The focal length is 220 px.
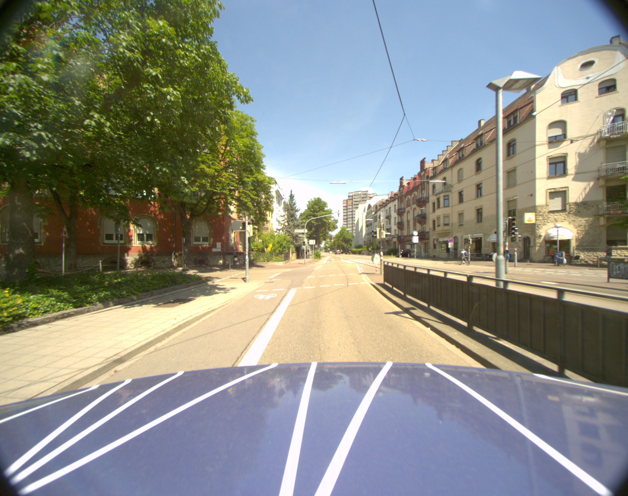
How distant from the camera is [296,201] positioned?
41.3m

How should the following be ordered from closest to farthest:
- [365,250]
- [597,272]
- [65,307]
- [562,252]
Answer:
[65,307], [597,272], [562,252], [365,250]

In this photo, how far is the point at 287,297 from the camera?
8.65m

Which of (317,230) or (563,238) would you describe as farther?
(317,230)

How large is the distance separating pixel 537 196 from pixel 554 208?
1835 millimetres

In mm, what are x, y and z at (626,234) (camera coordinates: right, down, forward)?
(27560, -1211, 19570)

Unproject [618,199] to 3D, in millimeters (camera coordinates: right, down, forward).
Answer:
(31125, -4918, 22737)

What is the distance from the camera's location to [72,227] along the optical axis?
1446cm

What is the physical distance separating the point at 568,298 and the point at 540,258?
19869mm

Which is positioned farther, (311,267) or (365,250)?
(365,250)

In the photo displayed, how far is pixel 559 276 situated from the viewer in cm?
1494

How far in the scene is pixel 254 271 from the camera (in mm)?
18252

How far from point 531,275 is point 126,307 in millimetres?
22932

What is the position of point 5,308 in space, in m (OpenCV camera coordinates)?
(-5.79, 1.14, 4.17)

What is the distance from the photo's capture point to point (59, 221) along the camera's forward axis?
16046 mm

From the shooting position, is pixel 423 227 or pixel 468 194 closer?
pixel 468 194

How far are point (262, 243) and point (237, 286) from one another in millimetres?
19038

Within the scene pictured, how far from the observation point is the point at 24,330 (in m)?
4.21

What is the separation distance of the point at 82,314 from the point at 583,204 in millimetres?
35241

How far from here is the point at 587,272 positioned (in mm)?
17158

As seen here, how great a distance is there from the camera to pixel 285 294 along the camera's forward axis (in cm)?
909

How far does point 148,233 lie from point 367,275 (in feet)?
63.2

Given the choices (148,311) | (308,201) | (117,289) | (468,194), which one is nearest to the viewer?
(148,311)
